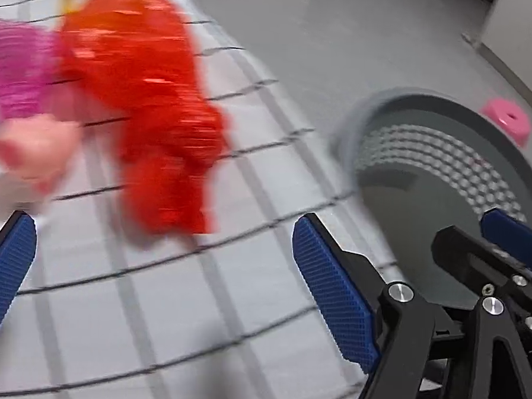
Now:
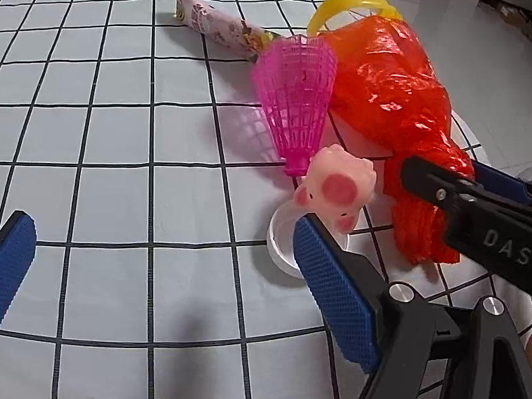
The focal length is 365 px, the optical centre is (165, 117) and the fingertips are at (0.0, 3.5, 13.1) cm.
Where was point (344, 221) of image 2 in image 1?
[35, 185]
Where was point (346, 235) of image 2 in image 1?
[49, 199]
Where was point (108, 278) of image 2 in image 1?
out of view
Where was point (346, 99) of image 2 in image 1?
[86, 71]
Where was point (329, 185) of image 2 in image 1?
[2, 151]
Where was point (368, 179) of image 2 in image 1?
[49, 142]
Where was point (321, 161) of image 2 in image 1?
[0, 131]
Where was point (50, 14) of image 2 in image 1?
out of view
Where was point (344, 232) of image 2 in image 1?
[45, 196]
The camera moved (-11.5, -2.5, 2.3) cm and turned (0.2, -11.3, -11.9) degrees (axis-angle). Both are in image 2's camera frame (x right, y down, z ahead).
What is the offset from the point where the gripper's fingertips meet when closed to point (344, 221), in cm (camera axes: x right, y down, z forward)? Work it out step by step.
Same point in image 1: (35, 185)
Lens distortion: too large to triangulate
Depth by eye ≈ 14.6 cm
Right of the camera ≈ 8.1 cm
Down from the camera ≈ 4.7 cm
Offset = (right, down, depth) − fingertips = (8.1, 4.7, 14.6) − (0.0, 3.5, 13.1) = (8.1, 1.2, 1.5) cm
Would closing now pinch that exact spot? no
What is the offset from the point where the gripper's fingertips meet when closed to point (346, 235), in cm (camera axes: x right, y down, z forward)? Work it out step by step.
Same point in image 1: (49, 199)
Lens distortion: too large to triangulate
Depth by eye ≈ 15.6 cm
Right of the camera ≈ 8.8 cm
Down from the camera ≈ 5.8 cm
Offset = (right, down, depth) − fingertips = (8.8, 5.8, 15.6) − (0.0, 3.5, 13.1) = (8.8, 2.3, 2.5) cm
Would closing now pinch that exact spot? no
